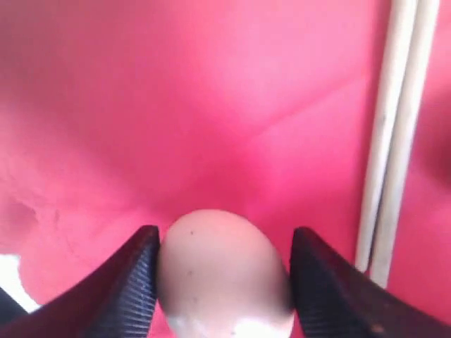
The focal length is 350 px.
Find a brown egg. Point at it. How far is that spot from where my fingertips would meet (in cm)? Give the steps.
Where the fingertips would meet: at (228, 253), depth: about 12.0 cm
Brown egg: at (223, 283), depth: about 9.8 cm
Forward = object depth - fingertip depth = 9.8 - 12.0 = -2.2 cm
Right of the fingertips: about -0.2 cm
Down from the fingertips: about 0.2 cm
Distance = sqrt(forward^2 + right^2 + down^2) = sqrt((-2.2)^2 + (-0.2)^2 + 0.2^2) = 2.2 cm
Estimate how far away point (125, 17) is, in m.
0.12
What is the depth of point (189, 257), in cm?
10.2
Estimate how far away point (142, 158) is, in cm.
13.7
